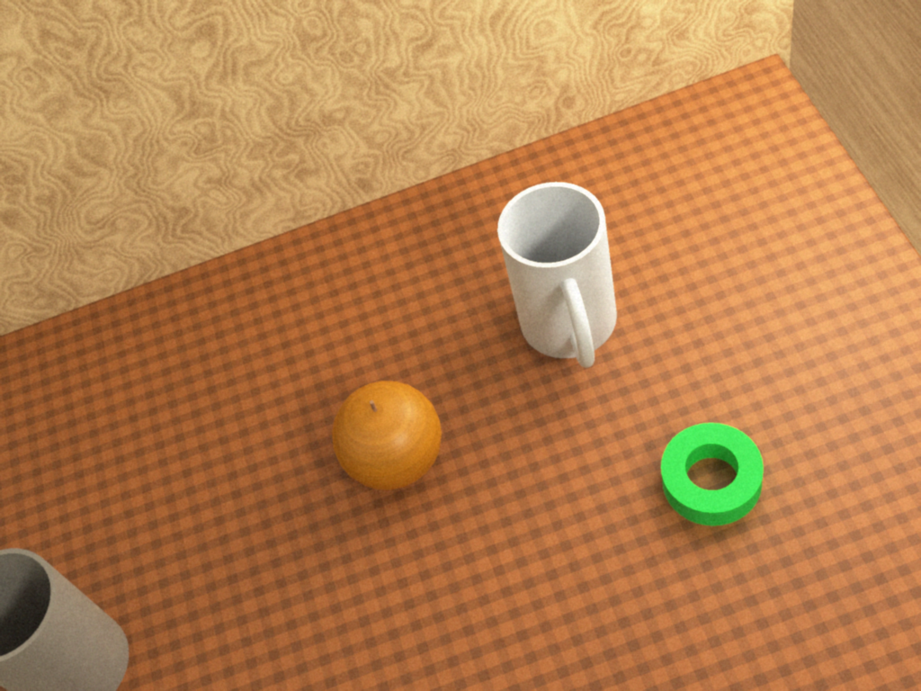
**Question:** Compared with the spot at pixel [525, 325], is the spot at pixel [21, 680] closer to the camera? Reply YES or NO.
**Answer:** YES.

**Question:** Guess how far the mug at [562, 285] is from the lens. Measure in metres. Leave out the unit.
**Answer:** 0.751

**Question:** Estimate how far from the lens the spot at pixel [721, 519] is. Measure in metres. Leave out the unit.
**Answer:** 0.735

